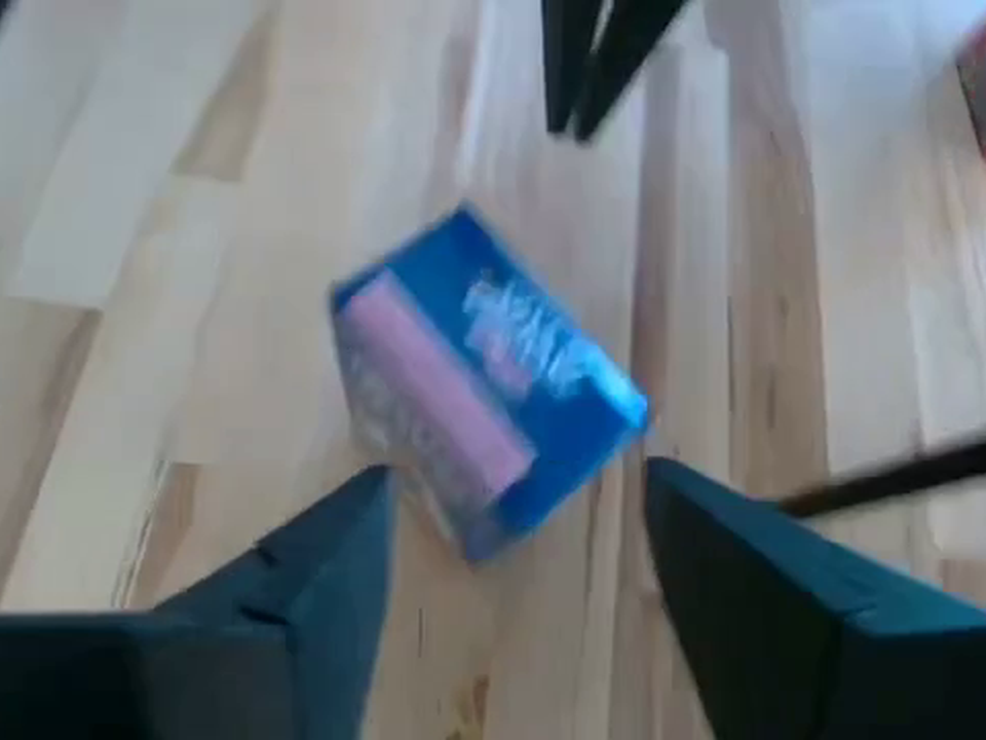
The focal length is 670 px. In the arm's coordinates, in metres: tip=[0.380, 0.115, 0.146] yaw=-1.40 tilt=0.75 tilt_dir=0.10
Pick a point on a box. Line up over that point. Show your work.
Box: at (498, 408)
Spot straight below the gripper: (502, 517)
Gap right in the image ≈ -0.001 m
Gap up in the image ≈ 0.023 m
Image right, in the arm's axes = (cos(yaw), sin(yaw)) = (cos(-1.40), sin(-1.40)) = (0.170, -0.985)
Image up, in the arm's axes = (-sin(yaw), cos(yaw)) = (0.985, 0.170)
Move = gap right · image right + gap up · image up = -0.001 · (0.170, -0.985) + 0.023 · (0.985, 0.170) = (0.022, 0.005) m
Target = tip + move = (0.380, 0.115) + (0.022, 0.005) = (0.402, 0.120) m
Distance to move = √(0.022² + 0.005²) = 0.023 m
Lined up to begin with (within 0.02 m)? 0.023 ≥ 0.02, so no
